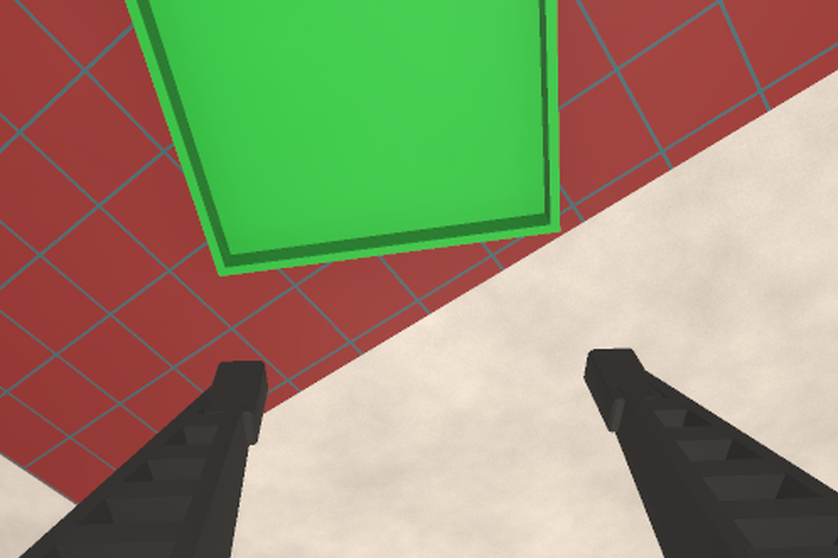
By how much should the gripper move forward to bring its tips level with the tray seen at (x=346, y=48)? 11.1cm
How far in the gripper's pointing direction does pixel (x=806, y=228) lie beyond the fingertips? 10.9cm
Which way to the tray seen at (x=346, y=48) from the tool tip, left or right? left
